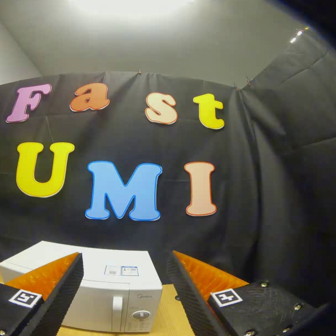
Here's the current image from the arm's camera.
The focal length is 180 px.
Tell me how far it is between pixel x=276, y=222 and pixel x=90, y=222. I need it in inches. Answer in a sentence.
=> The segment joining pixel x=276, y=222 and pixel x=90, y=222 has a length of 32.3 in.
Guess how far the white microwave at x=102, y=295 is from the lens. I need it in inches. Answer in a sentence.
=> Seen from the camera, the white microwave at x=102, y=295 lies at a depth of 9.9 in.
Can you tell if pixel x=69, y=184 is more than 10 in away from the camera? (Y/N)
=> Y
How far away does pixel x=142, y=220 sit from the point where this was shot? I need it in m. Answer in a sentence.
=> Pixel x=142, y=220 appears at a camera distance of 0.756 m.
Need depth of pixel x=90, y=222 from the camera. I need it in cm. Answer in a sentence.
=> The depth of pixel x=90, y=222 is 70.1 cm.
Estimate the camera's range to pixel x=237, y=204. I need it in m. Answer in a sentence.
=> From the viewpoint of this photo, pixel x=237, y=204 is 0.807 m away.
